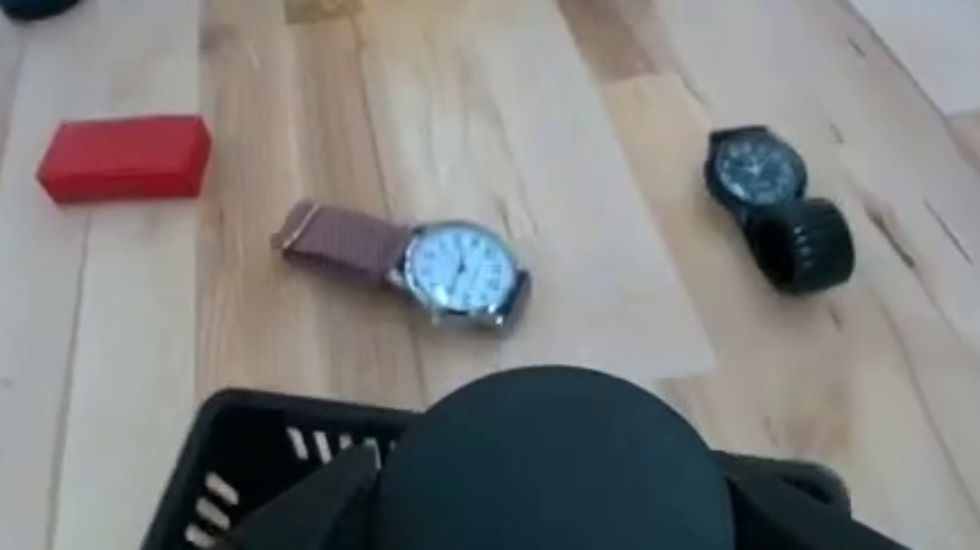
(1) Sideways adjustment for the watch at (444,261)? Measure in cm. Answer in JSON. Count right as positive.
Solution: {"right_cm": -1.9}
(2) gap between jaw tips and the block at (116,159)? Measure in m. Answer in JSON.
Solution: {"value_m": 0.260}
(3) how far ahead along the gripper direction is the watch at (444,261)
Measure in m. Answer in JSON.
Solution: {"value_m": 0.152}
